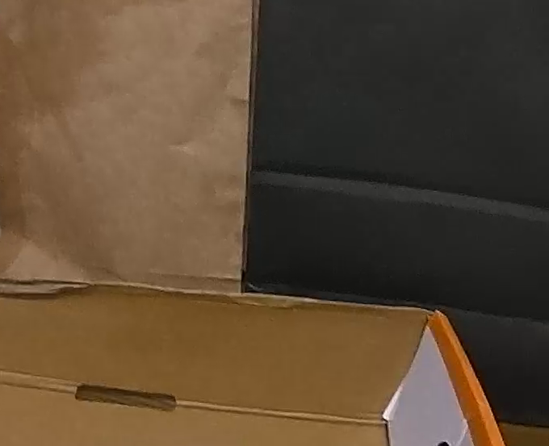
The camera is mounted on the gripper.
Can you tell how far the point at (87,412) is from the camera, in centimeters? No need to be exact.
31
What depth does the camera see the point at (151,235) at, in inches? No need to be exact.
15
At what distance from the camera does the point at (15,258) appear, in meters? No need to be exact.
0.42
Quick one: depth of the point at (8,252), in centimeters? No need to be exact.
43
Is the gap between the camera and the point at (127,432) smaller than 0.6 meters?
yes
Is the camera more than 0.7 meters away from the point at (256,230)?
no
